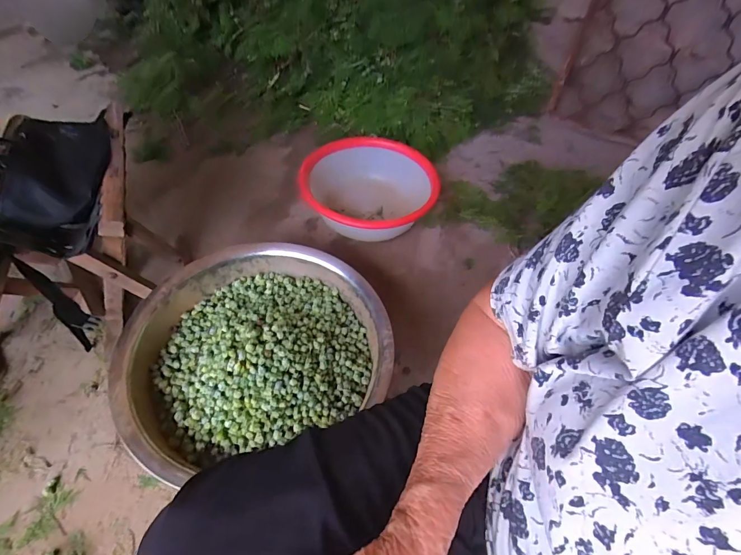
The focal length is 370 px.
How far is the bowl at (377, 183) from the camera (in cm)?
100.9
